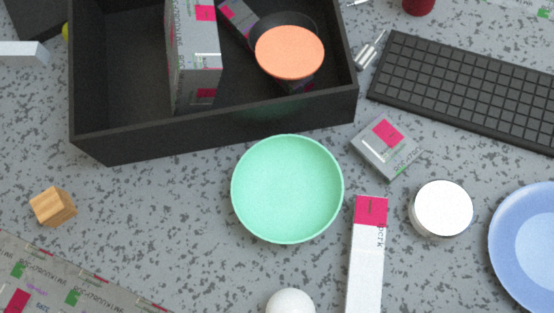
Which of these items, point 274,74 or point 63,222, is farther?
point 63,222

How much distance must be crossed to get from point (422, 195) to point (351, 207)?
4.03 inches

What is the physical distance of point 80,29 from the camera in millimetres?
712

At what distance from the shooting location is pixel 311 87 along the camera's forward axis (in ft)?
2.419

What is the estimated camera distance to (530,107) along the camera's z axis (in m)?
0.692

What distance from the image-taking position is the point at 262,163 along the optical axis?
0.699 m

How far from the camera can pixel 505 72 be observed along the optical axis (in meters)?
0.710

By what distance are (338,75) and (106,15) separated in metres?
0.436

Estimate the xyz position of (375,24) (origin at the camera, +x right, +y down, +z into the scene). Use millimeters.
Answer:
(168, -224, 777)

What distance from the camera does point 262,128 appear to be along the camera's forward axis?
2.250 ft

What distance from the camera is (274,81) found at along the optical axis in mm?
757

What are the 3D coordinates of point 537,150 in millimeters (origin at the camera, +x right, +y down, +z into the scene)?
(383, -8, 673)

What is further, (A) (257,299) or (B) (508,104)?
(B) (508,104)

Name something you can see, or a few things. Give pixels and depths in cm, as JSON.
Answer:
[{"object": "can", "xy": [441, 210], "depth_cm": 63.4}, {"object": "block", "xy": [23, 53], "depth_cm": 77.8}, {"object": "keyboard", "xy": [466, 91], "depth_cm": 70.9}, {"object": "cube", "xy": [53, 207], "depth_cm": 68.0}]

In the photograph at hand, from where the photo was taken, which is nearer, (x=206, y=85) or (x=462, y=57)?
(x=206, y=85)

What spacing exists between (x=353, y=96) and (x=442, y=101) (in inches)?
6.53

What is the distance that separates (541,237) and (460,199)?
0.126 m

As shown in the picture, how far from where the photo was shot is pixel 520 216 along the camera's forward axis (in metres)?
0.648
